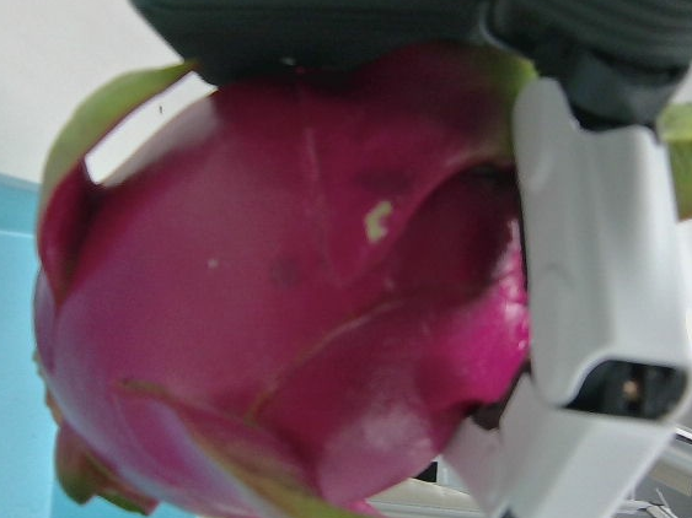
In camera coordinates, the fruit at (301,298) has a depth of 9cm.
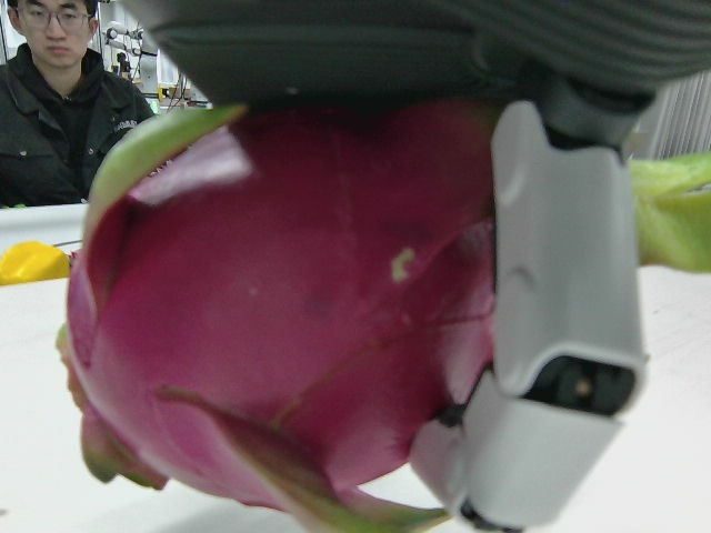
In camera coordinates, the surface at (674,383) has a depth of 39cm.
